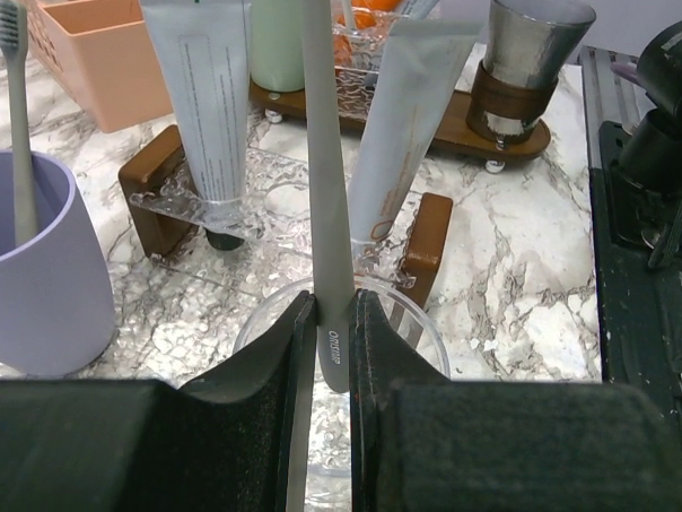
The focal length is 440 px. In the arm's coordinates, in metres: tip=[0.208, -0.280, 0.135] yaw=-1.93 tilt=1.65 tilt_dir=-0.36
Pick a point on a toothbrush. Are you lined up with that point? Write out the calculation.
Toothbrush: pixel (9, 34)
Spot straight below the gripper: (335, 301)
Gap right in the picture ≈ -0.140 m
Gap up in the picture ≈ 0.101 m
Picture right, in the arm's axes = (cos(yaw), sin(yaw)) = (cos(-1.93), sin(-1.93)) = (-0.352, -0.936)
Picture up, in the arm's axes = (-sin(yaw), cos(yaw)) = (0.936, -0.352)
Move = gap right × picture right + gap up × picture up = -0.140 × (-0.352, -0.936) + 0.101 × (0.936, -0.352) = (0.144, 0.095) m
Target = tip + move = (0.208, -0.280) + (0.144, 0.095) = (0.352, -0.185) m
Distance to move = √(0.144² + 0.095²) = 0.173 m
Lined up (within 0.02 m)? 0.173 ≥ 0.02, so no
